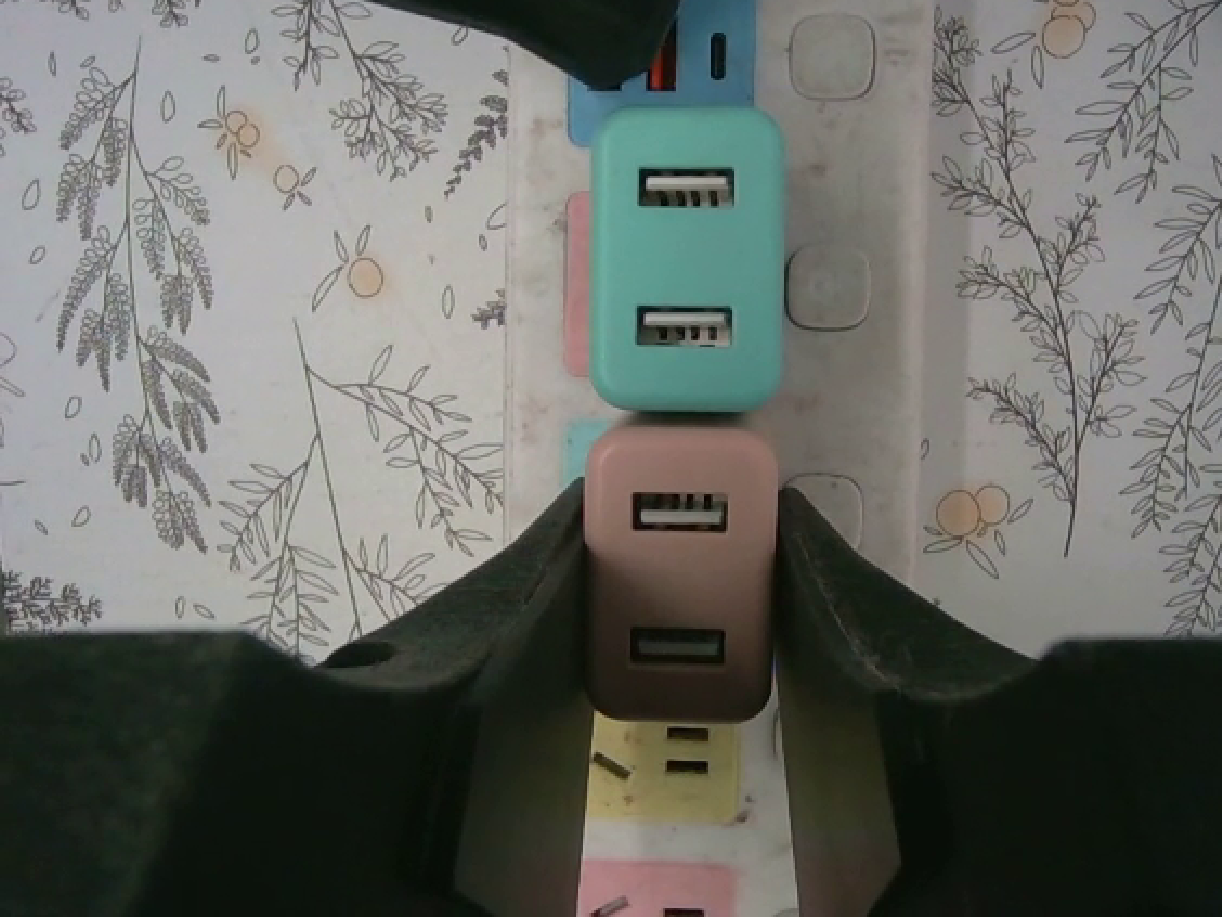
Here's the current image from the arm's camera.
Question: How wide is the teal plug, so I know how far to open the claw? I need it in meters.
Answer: 0.025

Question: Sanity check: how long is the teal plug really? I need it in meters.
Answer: 0.039

